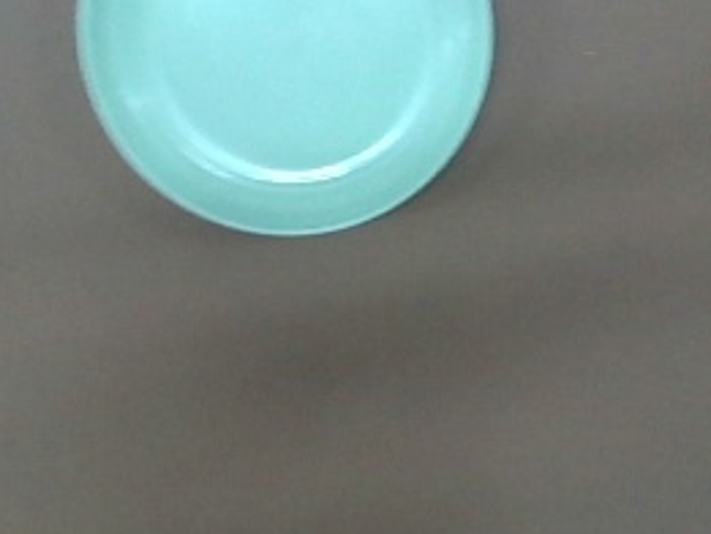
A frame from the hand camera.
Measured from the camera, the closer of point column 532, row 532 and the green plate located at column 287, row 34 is the green plate located at column 287, row 34.
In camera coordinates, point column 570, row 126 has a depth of 21.3 inches.
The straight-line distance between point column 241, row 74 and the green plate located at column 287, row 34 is 1.2 inches.
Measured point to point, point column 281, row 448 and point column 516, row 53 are 9.8 inches apart.
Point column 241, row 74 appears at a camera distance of 20.8 inches.
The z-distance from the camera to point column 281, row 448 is 23.4 inches.
